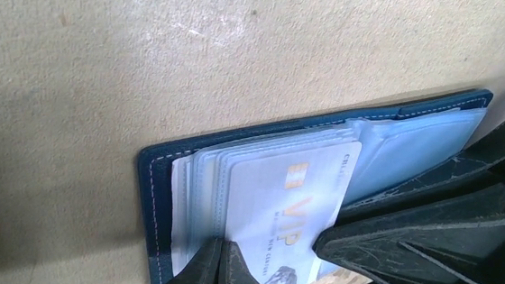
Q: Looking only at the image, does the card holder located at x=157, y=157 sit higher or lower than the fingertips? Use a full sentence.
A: In the image, the card holder located at x=157, y=157 appears higher than the fingertips.
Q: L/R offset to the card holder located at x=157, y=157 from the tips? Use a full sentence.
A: Relative to the jaws, the side-to-side position of the card holder located at x=157, y=157 is 1.8 cm to the left.
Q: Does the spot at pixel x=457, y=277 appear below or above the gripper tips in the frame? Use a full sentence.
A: The spot at pixel x=457, y=277 appears below the gripper tips in the frame.
